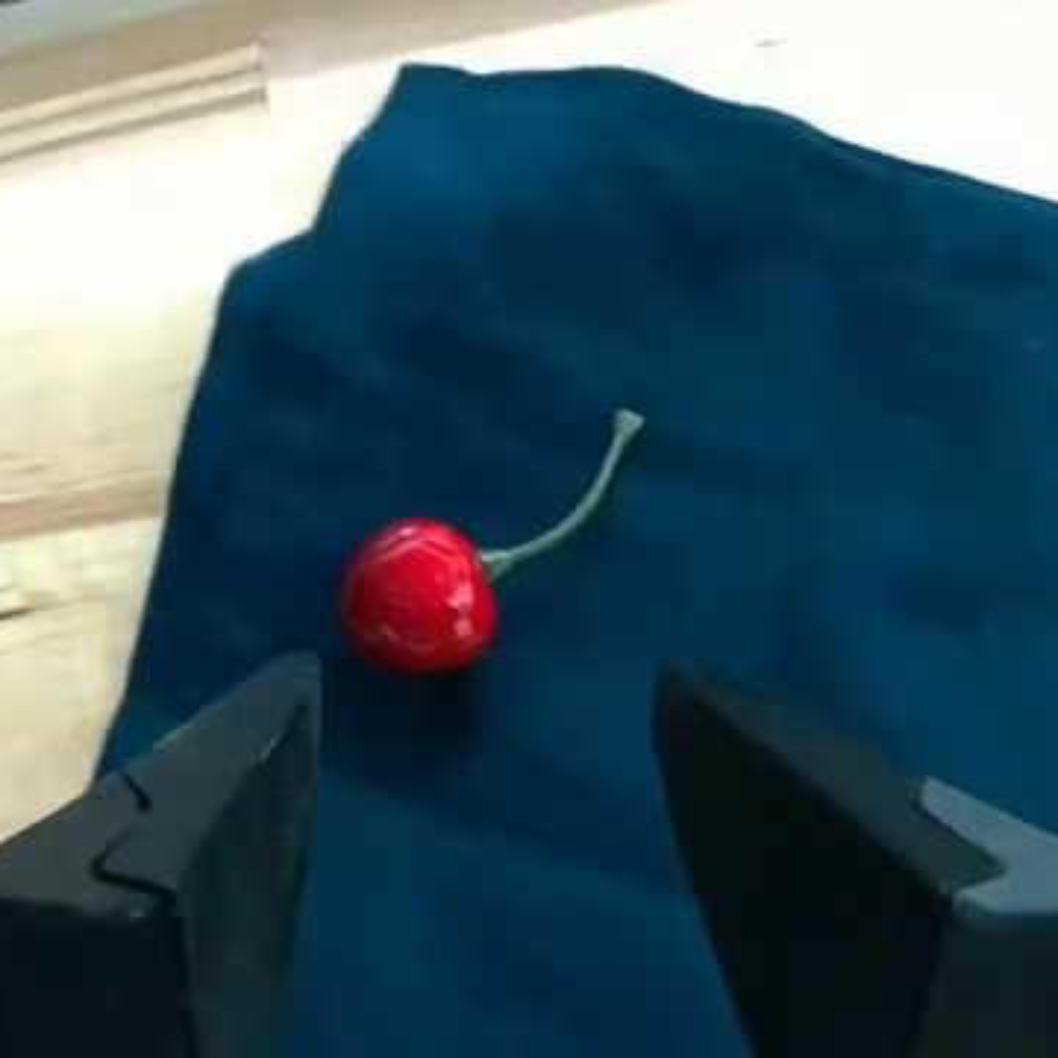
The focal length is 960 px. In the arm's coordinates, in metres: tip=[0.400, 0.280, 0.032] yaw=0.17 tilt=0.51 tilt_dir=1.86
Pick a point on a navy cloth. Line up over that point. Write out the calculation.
Navy cloth: pixel (977, 515)
Spot straight below the gripper: (501, 701)
Error right in the picture ≈ 0.070 m
Error up in the picture ≈ 0.027 m
Picture right, in the arm's axes = (cos(yaw), sin(yaw)) = (cos(0.17), sin(0.17)) = (0.986, 0.169)
Picture up, in the arm's axes = (-sin(yaw), cos(yaw)) = (-0.169, 0.986)
Move = error right × picture right + error up × picture up = 0.070 × (0.986, 0.169) + 0.027 × (-0.169, 0.986) = (0.064, 0.038) m
New position = tip + move = (0.400, 0.280) + (0.064, 0.038) = (0.464, 0.318) m
Distance to move = √(0.064² + 0.038²) = 0.074 m
Lined up before the move (within 0.02 m)? 0.074 ≥ 0.02, so no
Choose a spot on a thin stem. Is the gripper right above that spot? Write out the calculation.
Thin stem: pixel (501, 559)
Spot straight below the gripper: (501, 701)
Error right in the picture ≈ 0.001 m
Error up in the picture ≈ 0.021 m
Picture right, in the arm's axes = (cos(yaw), sin(yaw)) = (cos(0.17), sin(0.17)) = (0.986, 0.169)
Picture up, in the arm's axes = (-sin(yaw), cos(yaw)) = (-0.169, 0.986)
Move = error right × picture right + error up × picture up = 0.001 × (0.986, 0.169) + 0.021 × (-0.169, 0.986) = (-0.003, 0.021) m
New position = tip + move = (0.400, 0.280) + (-0.003, 0.021) = (0.397, 0.301) m
Distance to move = √((-0.003)² + 0.021²) = 0.021 m
Lined up (within 0.02 m)? 0.021 ≥ 0.02, so no
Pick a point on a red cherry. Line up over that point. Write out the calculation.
Red cherry: pixel (415, 592)
Spot straight below the gripper: (501, 701)
Error right in the picture ≈ -0.012 m
Error up in the picture ≈ 0.015 m
Picture right, in the arm's axes = (cos(yaw), sin(yaw)) = (cos(0.17), sin(0.17)) = (0.986, 0.169)
Picture up, in the arm's axes = (-sin(yaw), cos(yaw)) = (-0.169, 0.986)
Move = error right × picture right + error up × picture up = -0.012 × (0.986, 0.169) + 0.015 × (-0.169, 0.986) = (-0.014, 0.013) m
New position = tip + move = (0.400, 0.280) + (-0.014, 0.013) = (0.386, 0.293) m
Distance to move = √((-0.014)² + 0.013²) = 0.019 m
Lined up before the move (within 0.02 m)? 0.019 < 0.02, so yes
